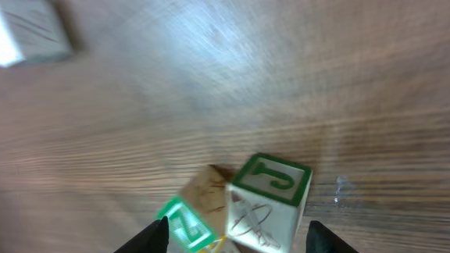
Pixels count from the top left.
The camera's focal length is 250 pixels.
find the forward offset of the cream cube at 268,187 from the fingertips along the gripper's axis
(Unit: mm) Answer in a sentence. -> For the fingertips to be even with the cream cube at 268,187, the arm must advance 17 mm.
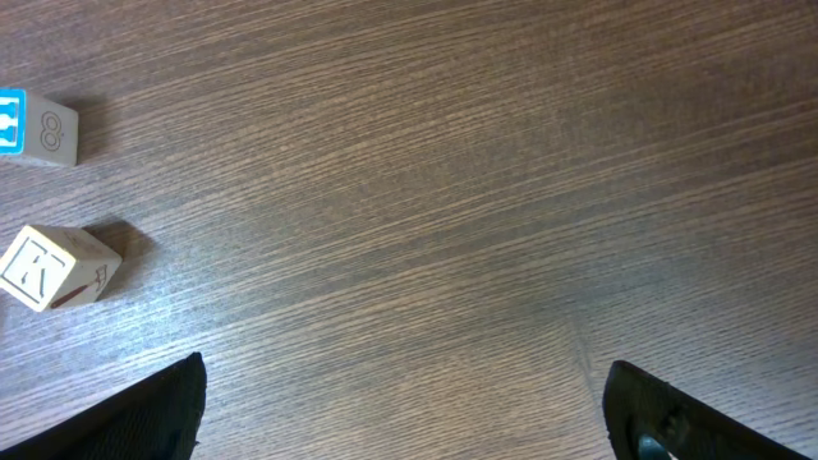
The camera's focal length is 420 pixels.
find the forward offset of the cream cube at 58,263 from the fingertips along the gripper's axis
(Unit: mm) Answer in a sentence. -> For the fingertips to be even with the cream cube at 58,263, the arm must advance 89 mm.
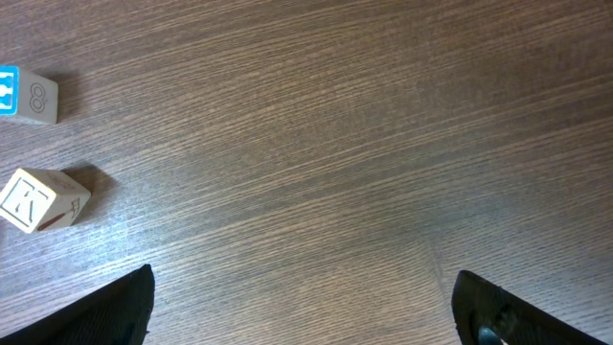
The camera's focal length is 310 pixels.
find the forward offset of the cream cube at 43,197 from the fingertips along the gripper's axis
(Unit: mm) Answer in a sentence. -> For the fingertips to be even with the cream cube at 43,197, the arm must advance 88 mm.
